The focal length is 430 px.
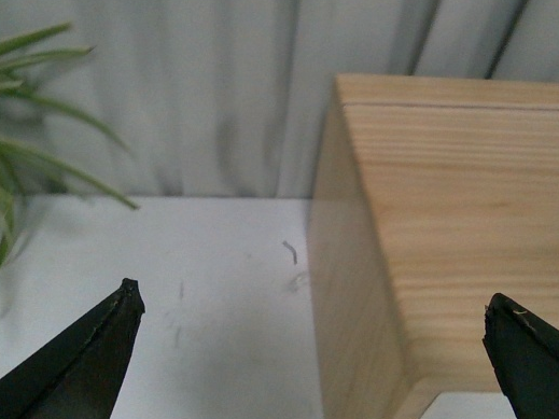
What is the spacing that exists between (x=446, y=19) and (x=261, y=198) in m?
0.290

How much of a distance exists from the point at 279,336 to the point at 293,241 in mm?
123

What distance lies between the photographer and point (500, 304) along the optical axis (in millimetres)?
96

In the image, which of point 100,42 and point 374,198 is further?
point 100,42

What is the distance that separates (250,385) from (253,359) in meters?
0.024

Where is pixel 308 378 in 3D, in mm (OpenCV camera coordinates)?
(26, 152, 389)

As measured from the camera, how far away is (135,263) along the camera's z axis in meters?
0.465

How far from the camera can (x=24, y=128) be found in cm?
43.8

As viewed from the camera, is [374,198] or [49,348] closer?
[49,348]

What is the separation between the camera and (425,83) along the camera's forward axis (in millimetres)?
375

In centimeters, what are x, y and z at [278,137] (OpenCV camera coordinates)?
(-0.1, -8.0, 47.5)

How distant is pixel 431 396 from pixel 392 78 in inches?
10.91

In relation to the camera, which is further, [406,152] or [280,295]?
[280,295]

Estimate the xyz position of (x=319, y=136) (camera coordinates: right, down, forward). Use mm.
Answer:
(43, -79, 463)

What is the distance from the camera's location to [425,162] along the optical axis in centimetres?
28.1

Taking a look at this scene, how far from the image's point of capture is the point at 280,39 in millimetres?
392

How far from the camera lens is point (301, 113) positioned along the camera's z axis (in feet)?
1.442

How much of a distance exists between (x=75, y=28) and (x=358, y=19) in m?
0.251

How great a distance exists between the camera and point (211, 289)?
0.451 metres

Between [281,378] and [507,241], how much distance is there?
0.238 metres

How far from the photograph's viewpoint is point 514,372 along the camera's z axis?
3.57 inches

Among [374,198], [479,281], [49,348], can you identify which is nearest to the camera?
[49,348]

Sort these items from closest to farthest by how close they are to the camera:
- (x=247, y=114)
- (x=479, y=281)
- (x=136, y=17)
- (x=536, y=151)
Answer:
1. (x=479, y=281)
2. (x=536, y=151)
3. (x=136, y=17)
4. (x=247, y=114)
